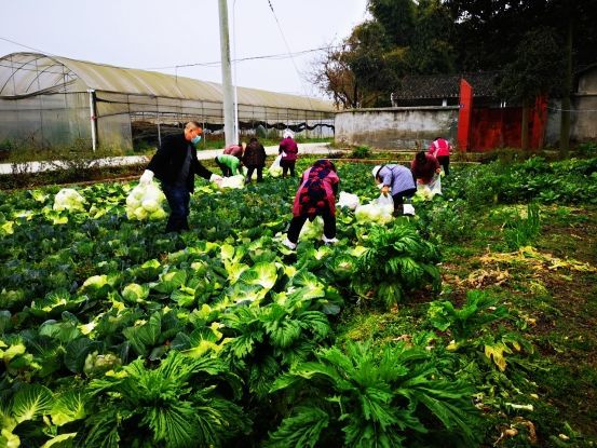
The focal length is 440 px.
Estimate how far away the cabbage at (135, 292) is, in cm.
385.2
